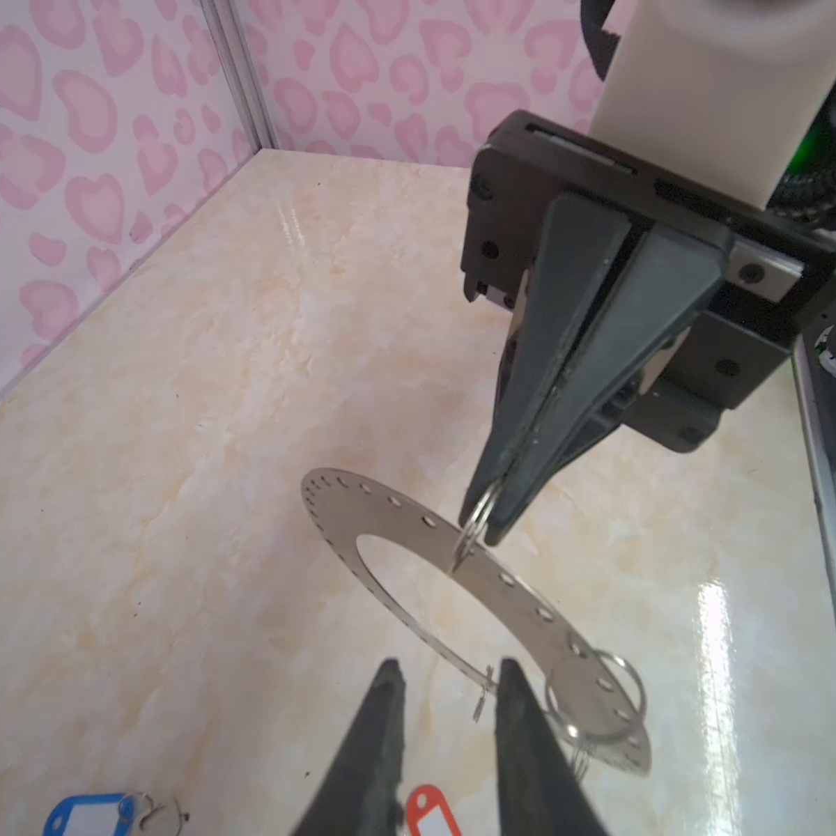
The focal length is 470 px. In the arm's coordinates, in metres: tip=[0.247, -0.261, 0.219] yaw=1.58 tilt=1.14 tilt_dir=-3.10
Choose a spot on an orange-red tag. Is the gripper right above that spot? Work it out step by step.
Orange-red tag: at (428, 808)
Spot straight below the gripper: (469, 771)
Gap right in the picture: about -0.023 m
Gap up in the picture: about -0.015 m
Picture right, in the arm's axes = (cos(yaw), sin(yaw)) = (cos(1.58), sin(1.58)) = (-0.009, 1.000)
Picture up, in the arm's axes = (-sin(yaw), cos(yaw)) = (-1.000, -0.009)
Move = gap right * picture right + gap up * picture up = -0.023 * (-0.009, 1.000) + (-0.015) * (-1.000, -0.009) = (0.015, -0.023) m
Target = tip + move = (0.247, -0.261) + (0.015, -0.023) = (0.262, -0.284) m
Length of the move = sqrt(0.015^2 + (-0.023)^2) = 0.027 m
Lined up (within 0.02 m)? 0.027 >= 0.02, so no
